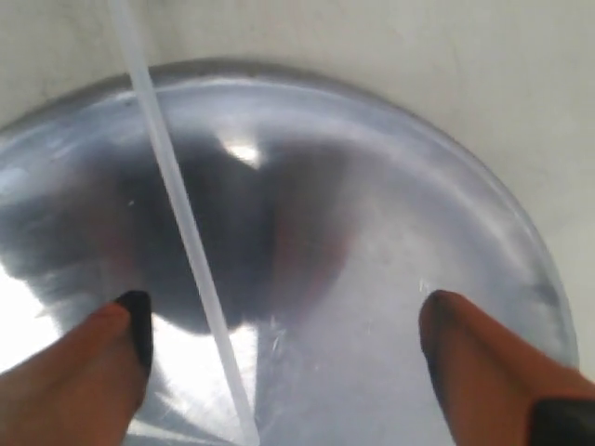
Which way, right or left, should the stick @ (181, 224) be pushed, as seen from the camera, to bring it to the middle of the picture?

Right

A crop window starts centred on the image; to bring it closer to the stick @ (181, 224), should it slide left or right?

Left

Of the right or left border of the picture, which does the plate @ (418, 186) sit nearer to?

Right

